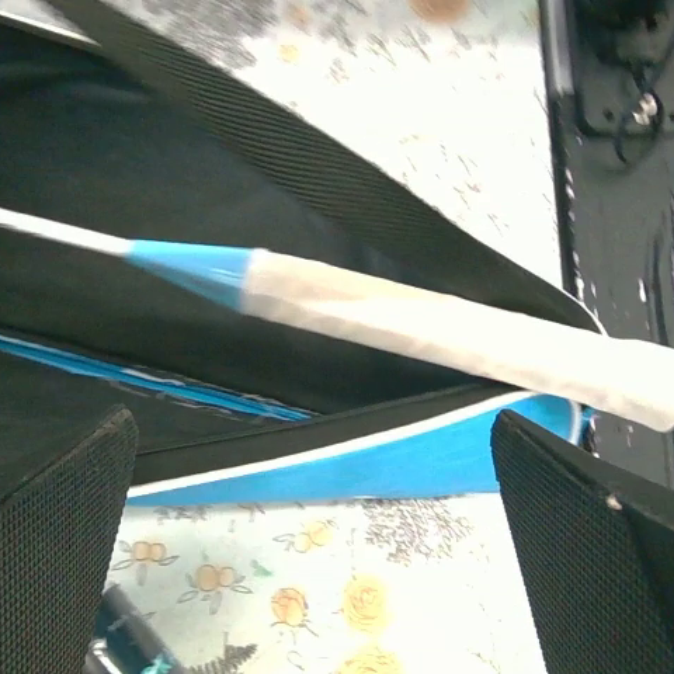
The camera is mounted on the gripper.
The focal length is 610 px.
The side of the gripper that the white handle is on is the right.
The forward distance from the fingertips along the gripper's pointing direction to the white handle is 2.8cm.
